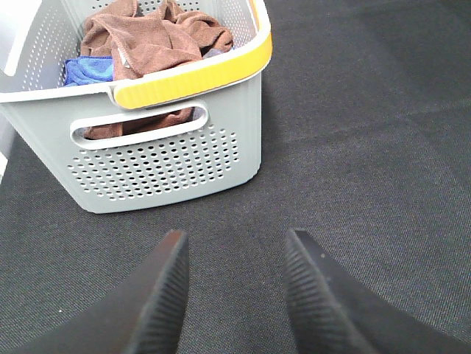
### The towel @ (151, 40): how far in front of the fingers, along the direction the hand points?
Roughly 43.2 centimeters.

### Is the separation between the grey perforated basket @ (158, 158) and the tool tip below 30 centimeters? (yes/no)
Yes.

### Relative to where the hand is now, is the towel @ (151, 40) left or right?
Easy: left.

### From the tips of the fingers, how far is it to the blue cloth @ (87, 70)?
Estimated at 44.7 centimeters.

